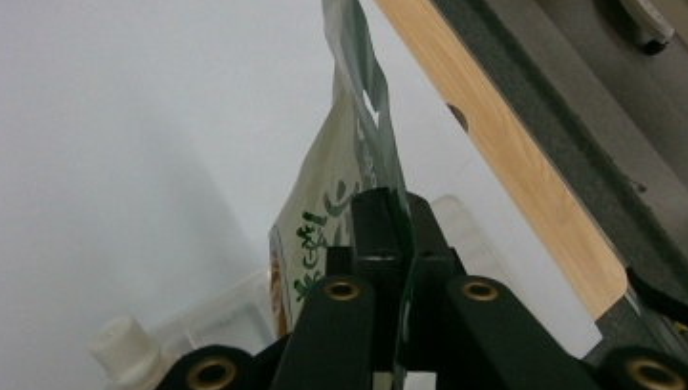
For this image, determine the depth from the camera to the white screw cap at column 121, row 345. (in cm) That's 14.1 cm.
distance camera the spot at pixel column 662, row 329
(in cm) Its depth is about 111.8 cm.
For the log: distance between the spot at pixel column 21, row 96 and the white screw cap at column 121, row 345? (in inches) approx 11.4 in
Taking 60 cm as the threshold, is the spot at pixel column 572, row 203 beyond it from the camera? No.
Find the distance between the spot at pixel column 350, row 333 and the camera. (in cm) The depth is 6.1 cm.
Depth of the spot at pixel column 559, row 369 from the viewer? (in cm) The depth is 5.3 cm.
